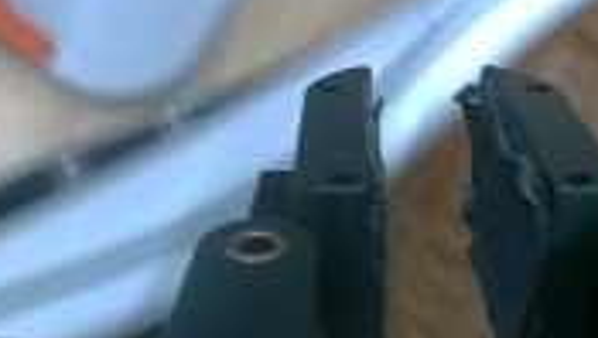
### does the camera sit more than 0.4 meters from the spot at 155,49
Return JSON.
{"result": false}

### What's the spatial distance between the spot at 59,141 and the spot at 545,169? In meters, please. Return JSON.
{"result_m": 0.148}

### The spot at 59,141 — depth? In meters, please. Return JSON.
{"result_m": 0.201}

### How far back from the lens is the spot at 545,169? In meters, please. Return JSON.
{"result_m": 0.083}

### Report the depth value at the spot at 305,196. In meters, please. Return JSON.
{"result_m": 0.083}

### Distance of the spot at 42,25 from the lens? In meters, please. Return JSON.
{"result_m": 0.201}

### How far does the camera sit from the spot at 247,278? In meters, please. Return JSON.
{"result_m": 0.074}

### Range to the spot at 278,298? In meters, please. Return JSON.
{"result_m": 0.070}

